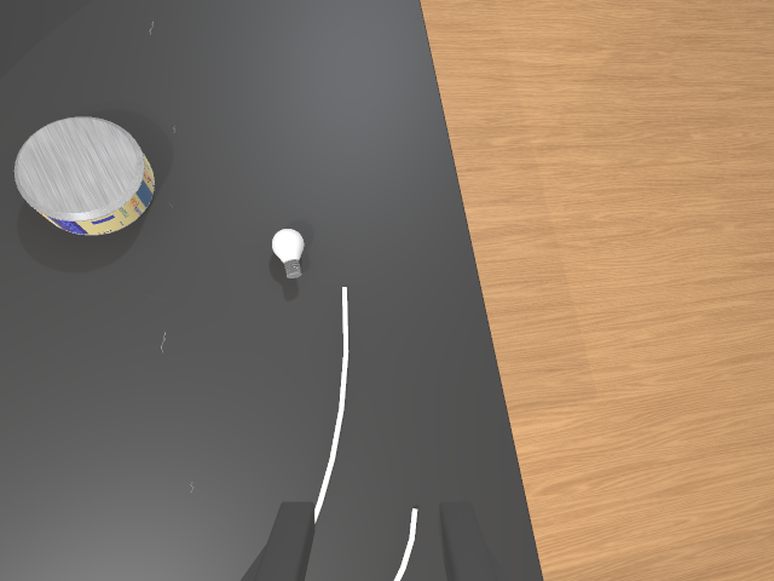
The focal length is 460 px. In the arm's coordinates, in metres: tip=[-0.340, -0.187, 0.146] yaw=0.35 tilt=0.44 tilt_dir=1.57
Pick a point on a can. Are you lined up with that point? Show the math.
Can: at (85, 176)
Where the gripper would land: (328, 458)
Gap right in the image ≈ -0.183 m
Gap up in the image ≈ 0.196 m
Image right, in the arm's axes = (cos(yaw), sin(yaw)) = (cos(0.35), sin(0.35)) = (0.939, 0.343)
Image up, in the arm's axes = (-sin(yaw), cos(yaw)) = (-0.343, 0.939)
Move = gap right × image right + gap up × image up = -0.183 × (0.939, 0.343) + 0.196 × (-0.343, 0.939) = (-0.239, 0.121) m
Goal = tip + move = (-0.340, -0.187) + (-0.239, 0.121) = (-0.579, -0.066) m
Length of the move = √((-0.239)² + 0.121²) = 0.268 m
Lined up (within 0.02 m)? 0.268 ≥ 0.02, so no
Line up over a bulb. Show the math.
Bulb: at (289, 251)
Where the gripper would land: (328, 458)
Gap right in the image ≈ -0.038 m
Gap up in the image ≈ 0.153 m
Image right, in the arm's axes = (cos(yaw), sin(yaw)) = (cos(0.35), sin(0.35)) = (0.939, 0.343)
Image up, in the arm's axes = (-sin(yaw), cos(yaw)) = (-0.343, 0.939)
Move = gap right × image right + gap up × image up = -0.038 × (0.939, 0.343) + 0.153 × (-0.343, 0.939) = (-0.088, 0.131) m
Goal = tip + move = (-0.340, -0.187) + (-0.088, 0.131) = (-0.428, -0.056) m
Length of the move = √((-0.088)² + 0.131²) = 0.158 m
Lined up to begin with (within 0.02 m)? 0.158 ≥ 0.02, so no
